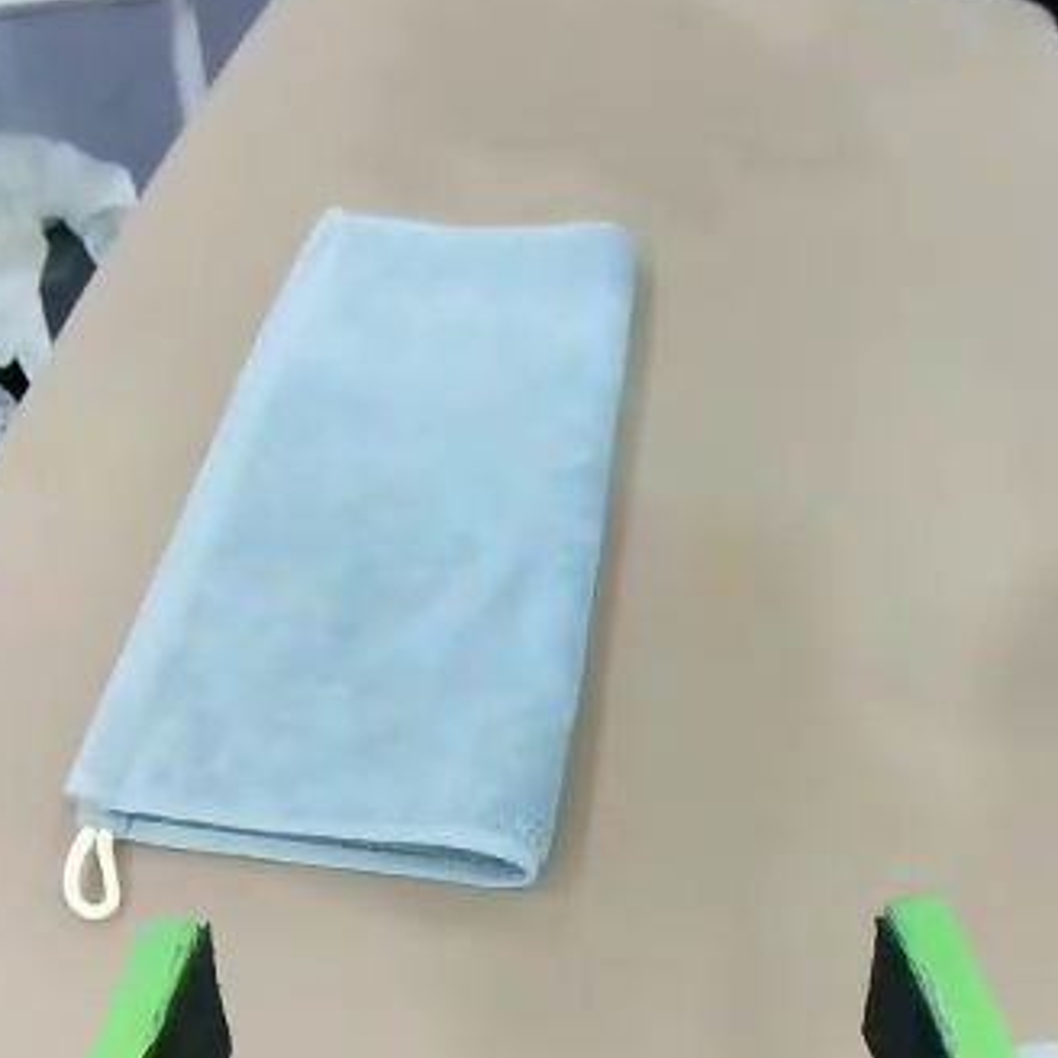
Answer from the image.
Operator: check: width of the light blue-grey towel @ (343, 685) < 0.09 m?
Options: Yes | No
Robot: No
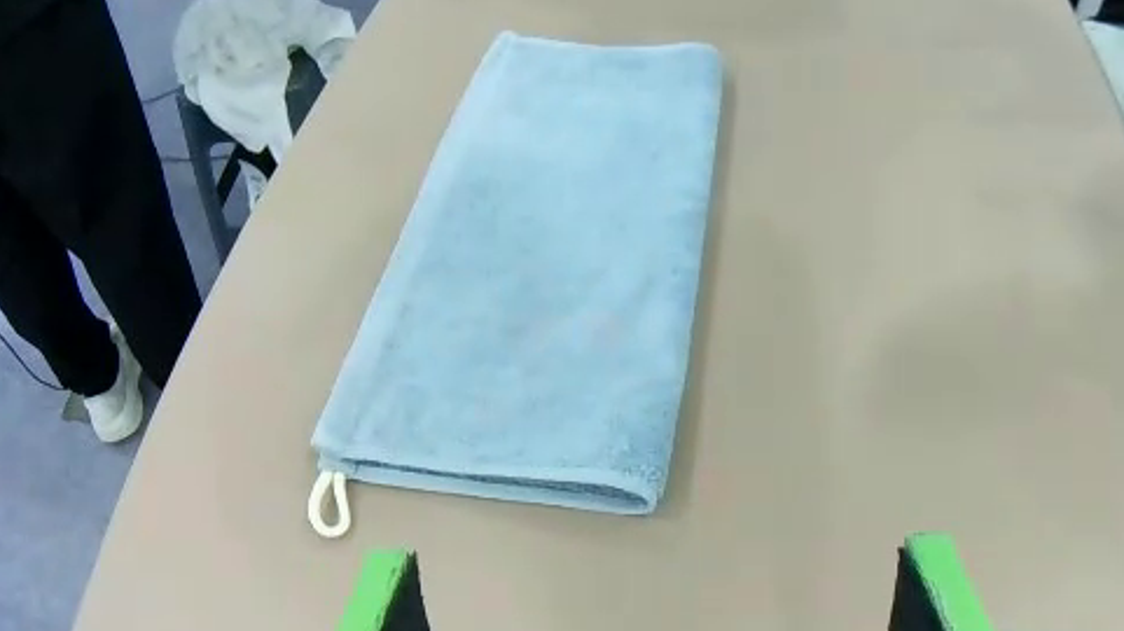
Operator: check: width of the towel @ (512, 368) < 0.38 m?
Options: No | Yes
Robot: Yes
